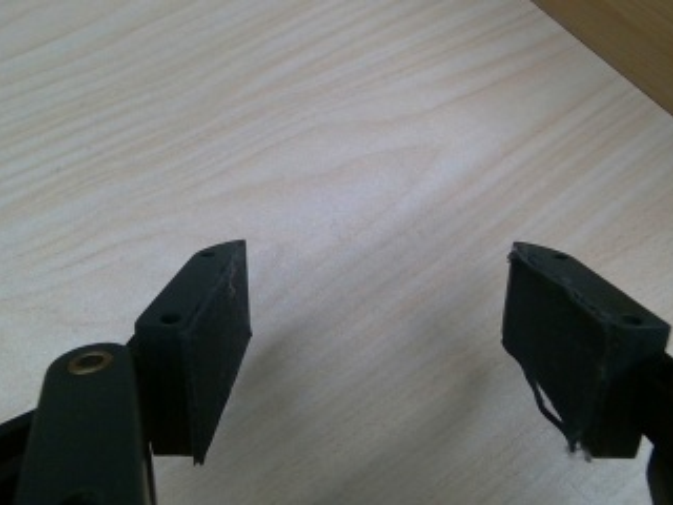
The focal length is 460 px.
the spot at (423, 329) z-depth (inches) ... 4.7
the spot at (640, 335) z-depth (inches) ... 2.5
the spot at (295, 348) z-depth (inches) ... 4.6
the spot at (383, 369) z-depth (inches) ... 4.5
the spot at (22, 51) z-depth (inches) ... 6.5
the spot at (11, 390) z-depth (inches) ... 4.4
